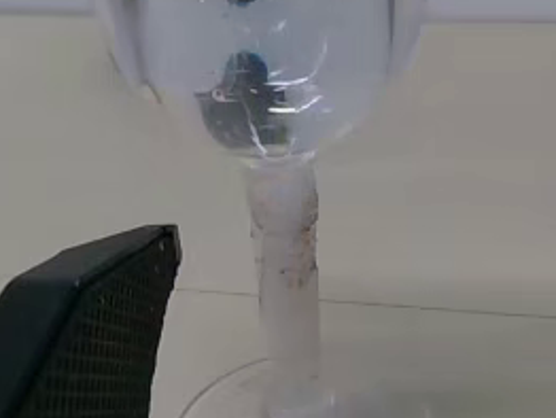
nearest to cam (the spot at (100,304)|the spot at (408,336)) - The spot at (100,304)
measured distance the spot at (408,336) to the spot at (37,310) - 0.21 metres
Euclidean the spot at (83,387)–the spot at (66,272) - 0.01 metres
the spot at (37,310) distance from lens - 0.07 metres
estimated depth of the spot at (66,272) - 0.08 metres
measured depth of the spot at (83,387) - 0.08 metres
